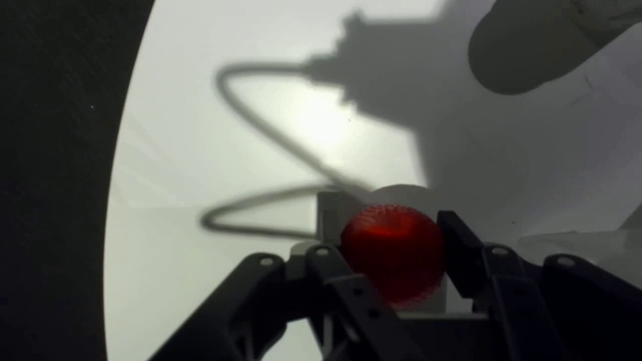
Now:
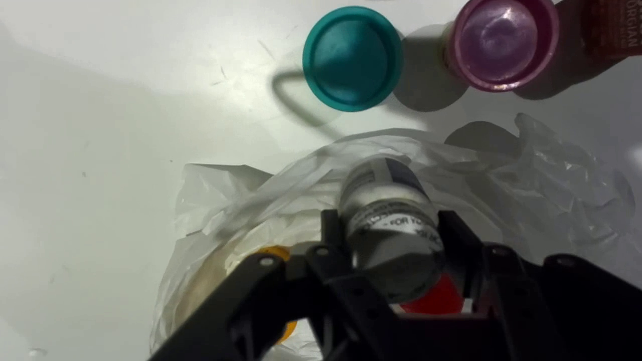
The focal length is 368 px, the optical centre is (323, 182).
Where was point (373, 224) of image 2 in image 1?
moved
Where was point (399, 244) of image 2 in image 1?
moved
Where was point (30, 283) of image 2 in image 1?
out of view
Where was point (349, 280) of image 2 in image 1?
on the gripper
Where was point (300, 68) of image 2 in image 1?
out of view
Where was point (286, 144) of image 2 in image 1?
out of view
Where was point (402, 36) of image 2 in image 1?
out of view
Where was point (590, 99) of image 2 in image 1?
out of view
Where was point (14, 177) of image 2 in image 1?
hidden
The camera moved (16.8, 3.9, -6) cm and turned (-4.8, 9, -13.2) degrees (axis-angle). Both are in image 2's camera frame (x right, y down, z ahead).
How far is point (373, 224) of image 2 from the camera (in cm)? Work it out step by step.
In image 1: it moved, so can't triangulate
Estimated depth: about 14.3 cm
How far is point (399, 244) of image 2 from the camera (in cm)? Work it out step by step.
In image 1: it moved, so can't triangulate
Estimated depth: about 14.2 cm
